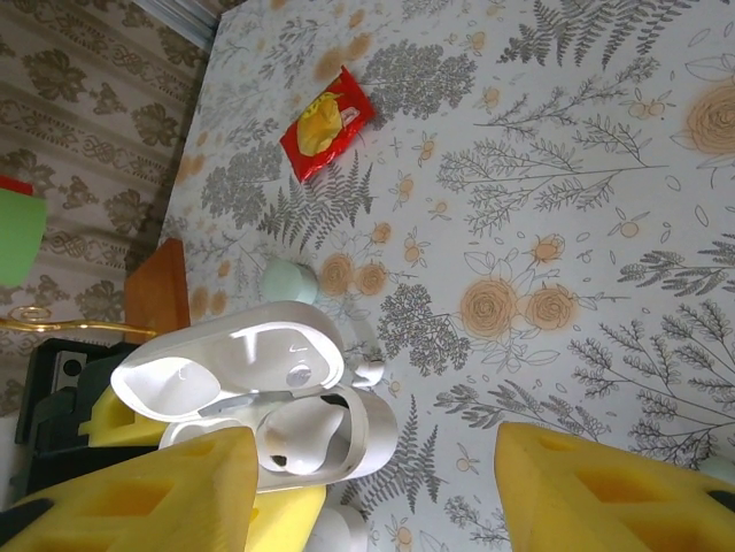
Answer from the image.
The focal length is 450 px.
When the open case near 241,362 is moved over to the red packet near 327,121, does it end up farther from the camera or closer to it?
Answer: Farther.
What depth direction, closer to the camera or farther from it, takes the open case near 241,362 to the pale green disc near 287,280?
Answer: Farther.
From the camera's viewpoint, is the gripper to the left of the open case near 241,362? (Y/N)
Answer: N.
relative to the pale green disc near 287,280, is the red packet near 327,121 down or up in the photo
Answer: Up.
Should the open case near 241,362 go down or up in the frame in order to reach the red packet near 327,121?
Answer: Up.
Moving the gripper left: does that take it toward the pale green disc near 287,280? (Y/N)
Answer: Y.
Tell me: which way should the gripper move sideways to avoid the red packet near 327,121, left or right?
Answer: Right.
